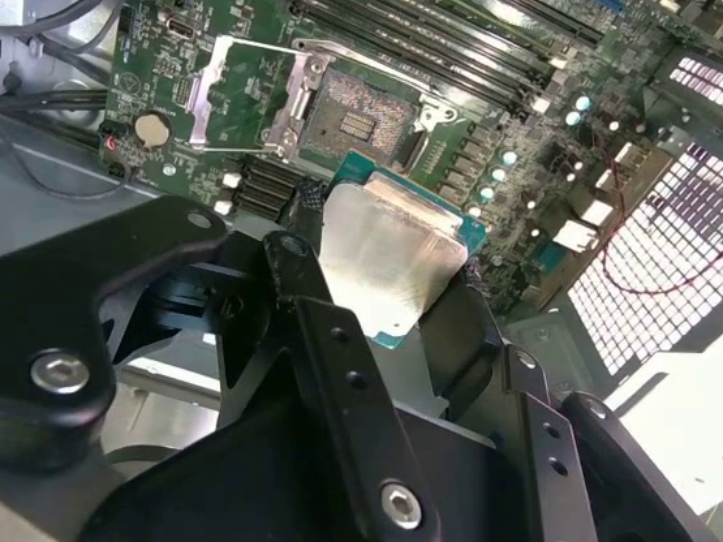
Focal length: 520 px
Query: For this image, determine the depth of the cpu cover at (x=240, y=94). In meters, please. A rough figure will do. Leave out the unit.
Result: 0.30
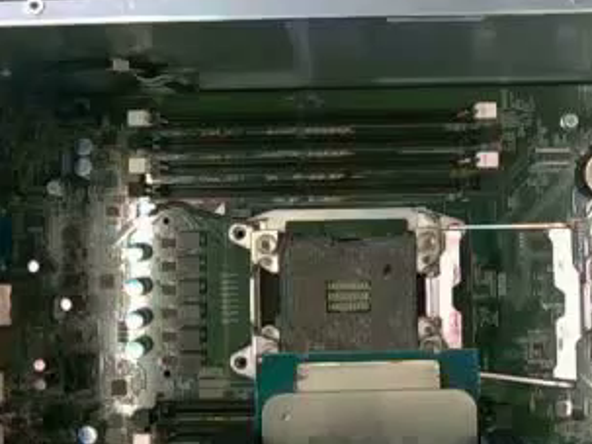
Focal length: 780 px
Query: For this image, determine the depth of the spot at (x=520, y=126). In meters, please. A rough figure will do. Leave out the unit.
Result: 0.34
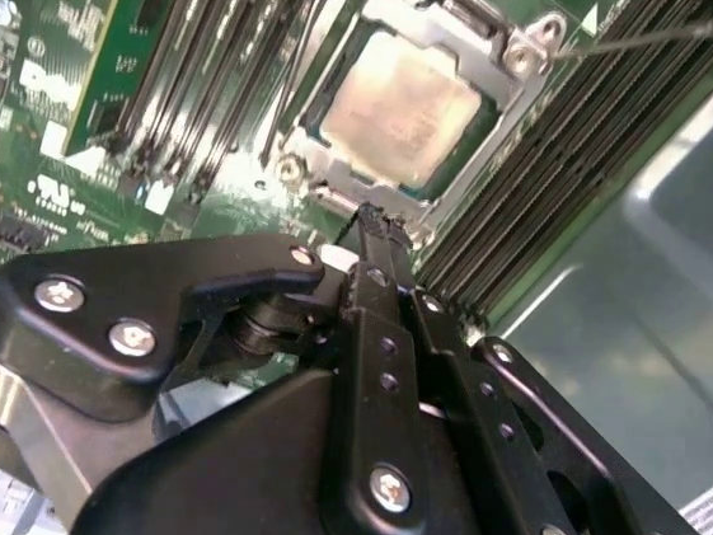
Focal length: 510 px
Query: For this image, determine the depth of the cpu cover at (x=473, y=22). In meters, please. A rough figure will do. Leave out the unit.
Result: 0.16
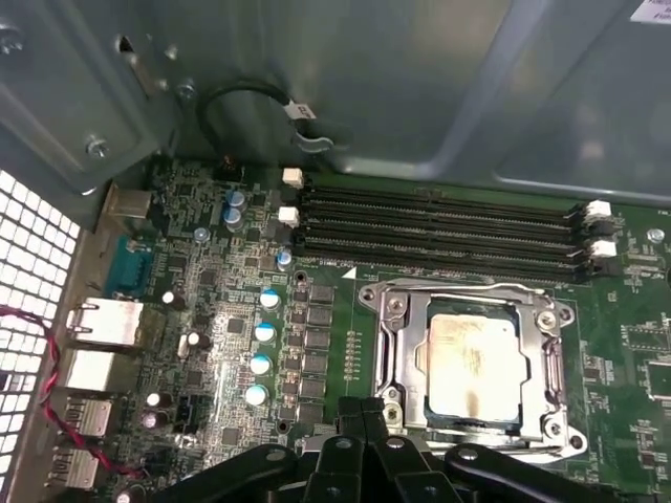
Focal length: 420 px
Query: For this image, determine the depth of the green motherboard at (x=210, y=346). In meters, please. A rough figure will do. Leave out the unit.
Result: 0.18
